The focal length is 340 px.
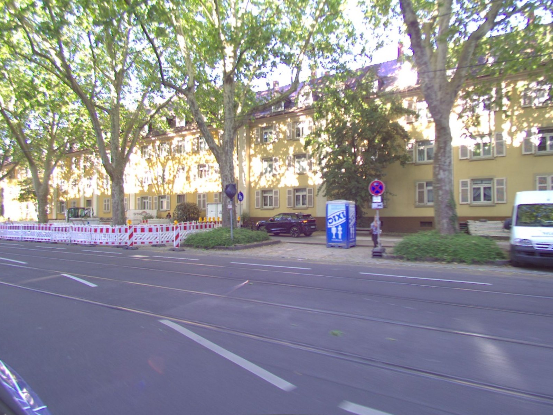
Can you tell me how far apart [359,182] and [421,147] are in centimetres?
618

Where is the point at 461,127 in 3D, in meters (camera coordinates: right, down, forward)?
(8.82, -3.70, 16.15)

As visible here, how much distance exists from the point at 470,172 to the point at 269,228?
45.5 ft

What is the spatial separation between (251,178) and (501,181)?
1997 centimetres

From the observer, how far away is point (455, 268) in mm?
10164

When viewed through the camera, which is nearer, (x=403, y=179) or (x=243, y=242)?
(x=243, y=242)

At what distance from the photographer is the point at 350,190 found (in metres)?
22.4

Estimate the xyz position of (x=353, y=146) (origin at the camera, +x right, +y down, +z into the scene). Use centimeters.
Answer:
(531, -407, 2355)

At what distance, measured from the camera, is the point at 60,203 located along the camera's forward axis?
166 ft

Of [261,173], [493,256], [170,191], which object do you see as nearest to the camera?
[493,256]

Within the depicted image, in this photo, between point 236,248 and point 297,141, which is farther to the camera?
point 297,141

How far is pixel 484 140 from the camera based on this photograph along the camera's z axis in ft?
73.2

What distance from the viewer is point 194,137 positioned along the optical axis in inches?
1414

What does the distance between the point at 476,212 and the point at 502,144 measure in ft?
14.6

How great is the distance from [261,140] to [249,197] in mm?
5289

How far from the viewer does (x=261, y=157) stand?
31.9 metres

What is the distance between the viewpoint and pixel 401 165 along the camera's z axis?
82.1 ft

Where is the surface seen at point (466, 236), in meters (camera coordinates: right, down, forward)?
(6.71, 1.00, 12.02)

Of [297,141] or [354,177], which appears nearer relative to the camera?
[354,177]

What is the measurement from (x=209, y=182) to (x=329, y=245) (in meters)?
20.5

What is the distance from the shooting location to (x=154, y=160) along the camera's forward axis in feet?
129

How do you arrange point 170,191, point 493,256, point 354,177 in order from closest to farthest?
point 493,256, point 354,177, point 170,191

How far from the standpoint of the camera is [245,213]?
2925cm
